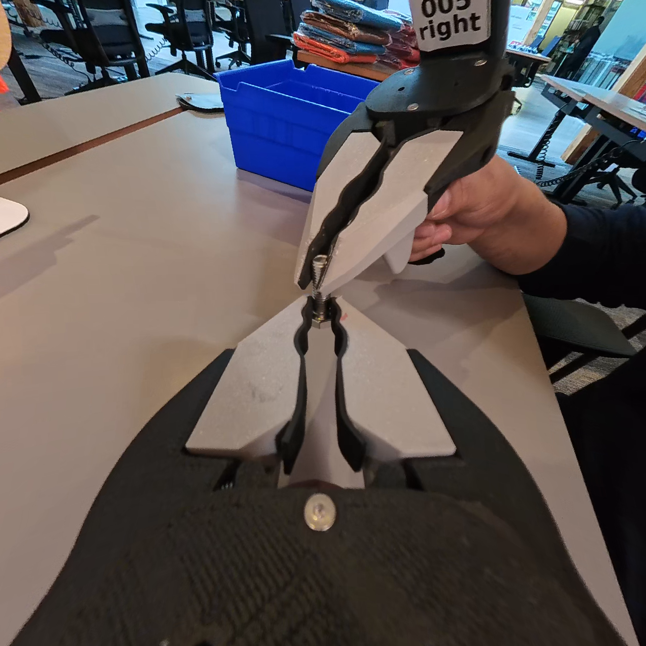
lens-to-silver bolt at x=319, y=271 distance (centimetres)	13
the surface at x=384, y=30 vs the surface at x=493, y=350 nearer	surface at x=493, y=350
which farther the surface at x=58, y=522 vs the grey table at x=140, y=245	grey table at x=140, y=245
